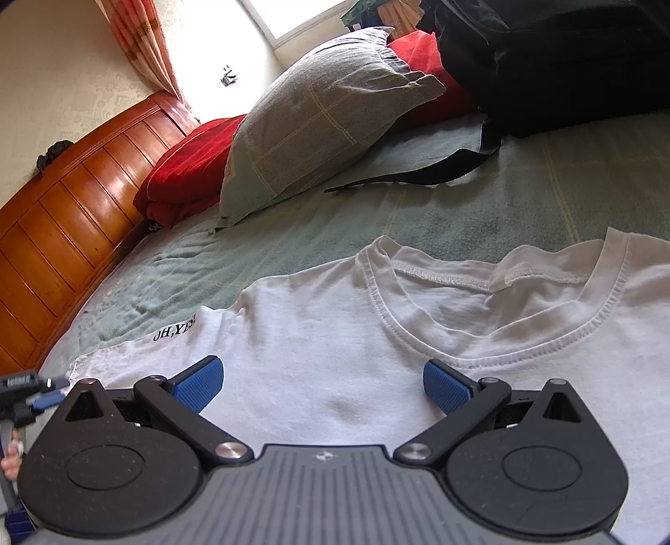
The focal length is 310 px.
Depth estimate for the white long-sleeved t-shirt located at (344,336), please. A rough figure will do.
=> 20 centimeters
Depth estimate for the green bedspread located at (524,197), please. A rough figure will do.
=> 20 centimeters
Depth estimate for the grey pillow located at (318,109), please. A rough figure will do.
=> 40 centimeters
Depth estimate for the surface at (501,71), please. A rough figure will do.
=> 20 centimeters
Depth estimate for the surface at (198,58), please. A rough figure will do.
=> 147 centimeters
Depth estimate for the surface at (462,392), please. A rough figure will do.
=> 9 centimeters
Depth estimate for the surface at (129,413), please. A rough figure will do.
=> 8 centimeters
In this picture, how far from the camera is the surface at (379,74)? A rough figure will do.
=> 36 centimeters
